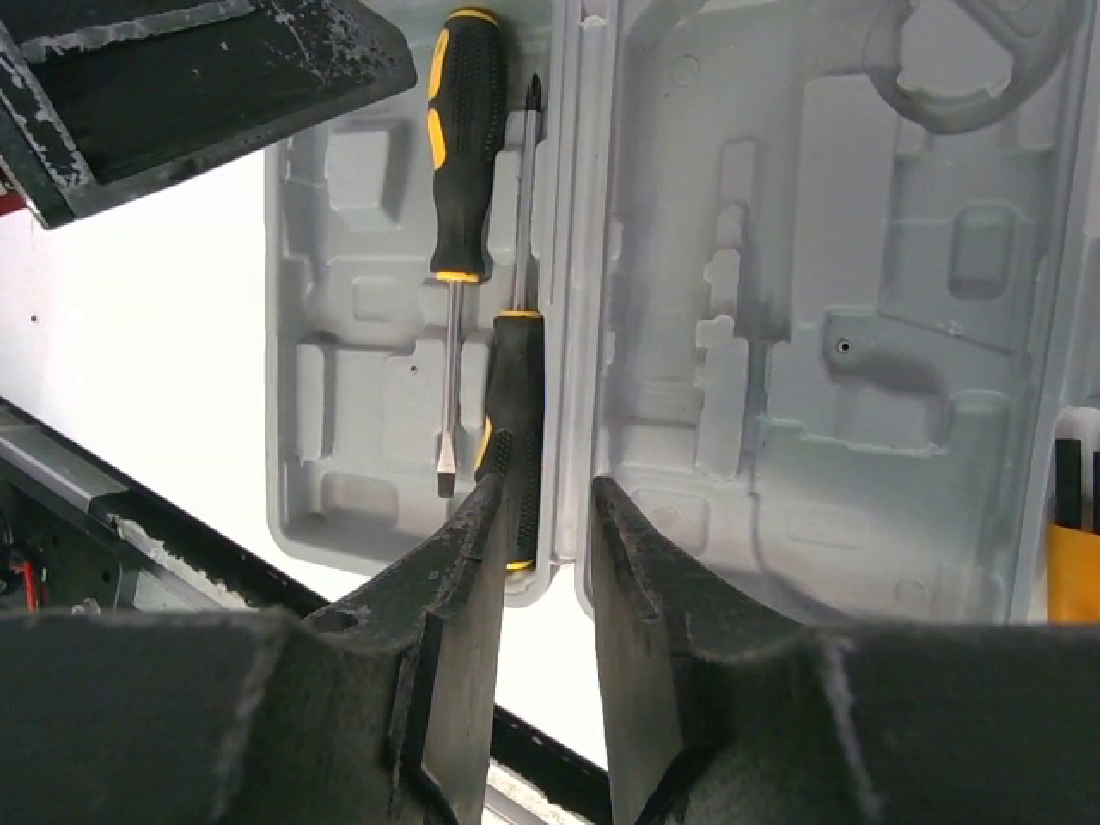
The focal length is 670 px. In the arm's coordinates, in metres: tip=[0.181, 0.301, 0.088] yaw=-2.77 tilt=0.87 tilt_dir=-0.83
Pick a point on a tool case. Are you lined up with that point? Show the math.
Tool case: at (815, 231)
Going straight down, the gripper lands at: (637, 443)
Error right in the image: about 0.051 m
Error up in the image: about 0.063 m
Image right, in the arm's axes = (cos(yaw), sin(yaw)) = (cos(-2.77), sin(-2.77)) = (-0.932, -0.363)
Image up, in the arm's axes = (-sin(yaw), cos(yaw)) = (0.363, -0.932)
Move = error right * image right + error up * image up = 0.051 * (-0.932, -0.363) + 0.063 * (0.363, -0.932) = (-0.025, -0.077) m
New position = tip + move = (0.181, 0.301) + (-0.025, -0.077) = (0.156, 0.224) m
Distance to move = sqrt((-0.025)^2 + (-0.077)^2) = 0.081 m
Lined up (within 0.02 m)? 0.081 >= 0.02, so no
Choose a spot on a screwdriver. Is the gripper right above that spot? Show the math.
Screwdriver: at (468, 81)
Going straight down, the gripper lands at: (637, 443)
Error right in the image: about -0.052 m
Error up in the image: about 0.114 m
Image right, in the arm's axes = (cos(yaw), sin(yaw)) = (cos(-2.77), sin(-2.77)) = (-0.932, -0.363)
Image up, in the arm's axes = (-sin(yaw), cos(yaw)) = (0.363, -0.932)
Move = error right * image right + error up * image up = -0.052 * (-0.932, -0.363) + 0.114 * (0.363, -0.932) = (0.090, -0.087) m
New position = tip + move = (0.181, 0.301) + (0.090, -0.087) = (0.271, 0.214) m
Distance to move = sqrt(0.090^2 + (-0.087)^2) = 0.125 m
Lined up (within 0.02 m)? 0.125 >= 0.02, so no
